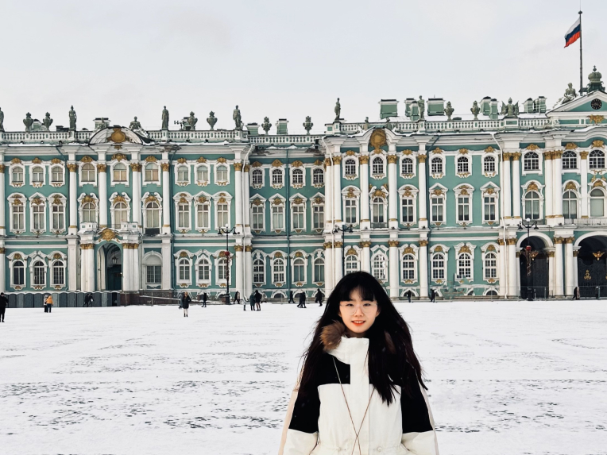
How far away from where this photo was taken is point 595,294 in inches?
2407

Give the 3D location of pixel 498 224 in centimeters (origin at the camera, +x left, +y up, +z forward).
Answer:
(-1551, 25, 6306)

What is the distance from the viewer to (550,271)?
203ft

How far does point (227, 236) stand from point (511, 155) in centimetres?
2322

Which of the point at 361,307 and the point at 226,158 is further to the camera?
the point at 226,158

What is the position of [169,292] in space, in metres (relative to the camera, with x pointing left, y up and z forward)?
(10.50, -5.11, 62.03)

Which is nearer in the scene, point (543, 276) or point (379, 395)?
point (379, 395)

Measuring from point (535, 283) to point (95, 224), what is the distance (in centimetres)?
3521

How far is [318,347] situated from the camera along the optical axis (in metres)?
4.57

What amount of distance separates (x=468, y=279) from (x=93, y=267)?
29.4 m

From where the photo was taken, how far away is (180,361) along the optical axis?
17.2 m

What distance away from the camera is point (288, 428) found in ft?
15.2

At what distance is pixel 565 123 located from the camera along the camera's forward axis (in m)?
63.1

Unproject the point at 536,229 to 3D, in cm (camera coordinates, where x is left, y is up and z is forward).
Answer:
(-1810, -12, 6158)

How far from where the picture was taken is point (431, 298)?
59340 mm

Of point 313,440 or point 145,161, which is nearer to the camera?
point 313,440

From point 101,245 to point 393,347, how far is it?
195 feet

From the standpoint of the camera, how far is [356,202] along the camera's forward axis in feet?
207

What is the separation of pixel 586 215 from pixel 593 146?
17.9ft

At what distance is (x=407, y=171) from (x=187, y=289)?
20223mm

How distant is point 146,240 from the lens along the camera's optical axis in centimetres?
6361
